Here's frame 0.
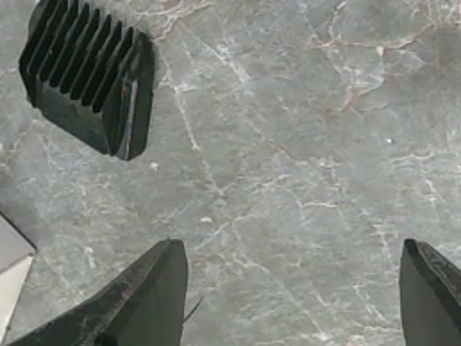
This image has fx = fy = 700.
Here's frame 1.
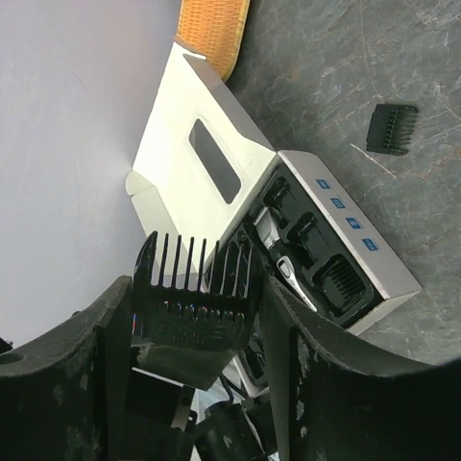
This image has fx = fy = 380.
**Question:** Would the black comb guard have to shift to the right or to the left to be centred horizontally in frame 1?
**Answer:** left

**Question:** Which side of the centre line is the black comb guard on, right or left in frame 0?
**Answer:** left

